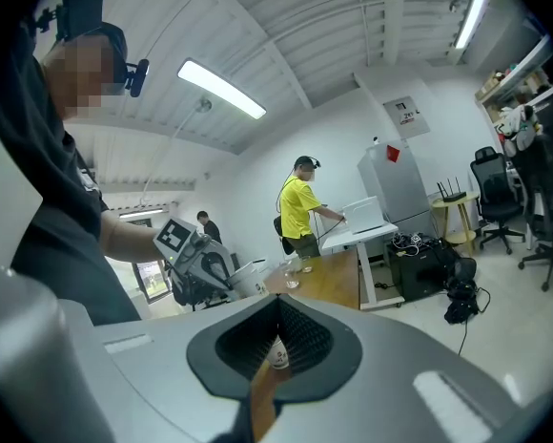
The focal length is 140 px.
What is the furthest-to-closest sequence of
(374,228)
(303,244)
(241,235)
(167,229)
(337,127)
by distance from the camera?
(241,235), (337,127), (303,244), (374,228), (167,229)

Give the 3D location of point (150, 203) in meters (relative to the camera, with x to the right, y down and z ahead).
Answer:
(-3.927, -0.550, 3.644)

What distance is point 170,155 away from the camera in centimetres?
223.0

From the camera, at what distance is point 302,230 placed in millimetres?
1341

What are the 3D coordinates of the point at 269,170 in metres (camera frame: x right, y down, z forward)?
(-0.133, -0.941, 2.571)

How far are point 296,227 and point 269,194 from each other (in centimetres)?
143.3

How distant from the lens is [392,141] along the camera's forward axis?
116.9cm

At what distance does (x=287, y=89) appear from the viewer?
171.4cm

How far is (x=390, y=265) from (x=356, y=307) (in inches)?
53.18

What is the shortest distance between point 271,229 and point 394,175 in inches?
82.33

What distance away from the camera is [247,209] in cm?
292.1

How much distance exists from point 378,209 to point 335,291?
0.869m

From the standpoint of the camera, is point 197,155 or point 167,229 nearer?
point 167,229

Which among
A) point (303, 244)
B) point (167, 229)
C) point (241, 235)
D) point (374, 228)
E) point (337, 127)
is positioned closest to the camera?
point (167, 229)

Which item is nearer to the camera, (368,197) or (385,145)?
(385,145)

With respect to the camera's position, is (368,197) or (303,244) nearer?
(303,244)

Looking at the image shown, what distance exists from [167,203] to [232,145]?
3335 mm

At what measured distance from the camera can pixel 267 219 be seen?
106.75 inches

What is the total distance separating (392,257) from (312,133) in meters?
2.101

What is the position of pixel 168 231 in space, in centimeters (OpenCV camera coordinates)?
(-21.7, 2.0, 25.0)

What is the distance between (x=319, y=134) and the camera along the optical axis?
2.050m

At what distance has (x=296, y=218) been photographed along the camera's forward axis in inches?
53.15

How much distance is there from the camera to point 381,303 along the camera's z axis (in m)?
1.029
